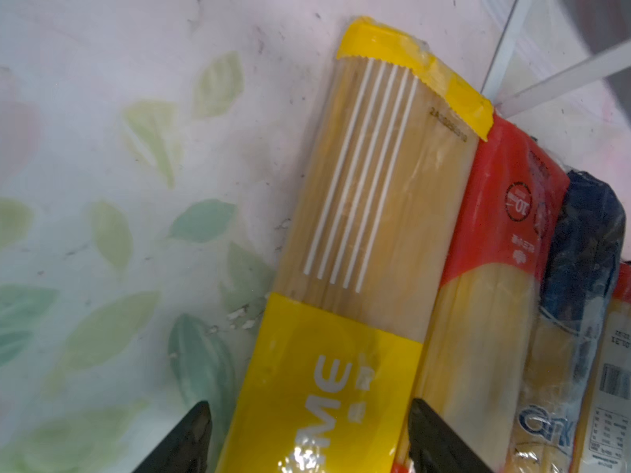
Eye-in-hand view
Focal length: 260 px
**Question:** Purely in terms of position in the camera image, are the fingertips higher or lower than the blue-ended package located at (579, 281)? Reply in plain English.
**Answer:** The fingertips are lower in the camera image.

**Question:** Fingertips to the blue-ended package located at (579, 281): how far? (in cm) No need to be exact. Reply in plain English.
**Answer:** From the fingertips, the distance to the blue-ended package located at (579, 281) comes to 16 centimetres.

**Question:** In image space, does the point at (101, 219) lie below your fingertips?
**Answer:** No.

